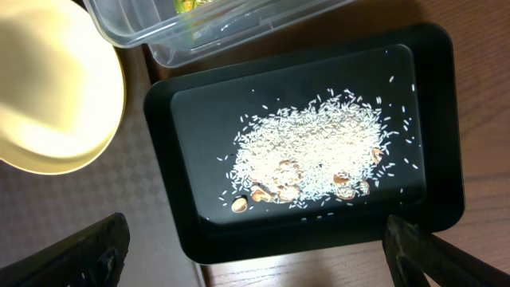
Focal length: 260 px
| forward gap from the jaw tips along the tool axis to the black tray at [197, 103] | 19.0 cm |
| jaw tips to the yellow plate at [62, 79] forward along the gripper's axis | 20.4 cm |
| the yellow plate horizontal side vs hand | left |
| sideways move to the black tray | 5.9 cm to the left |
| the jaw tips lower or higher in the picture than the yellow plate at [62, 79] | lower |
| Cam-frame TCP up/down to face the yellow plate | up |
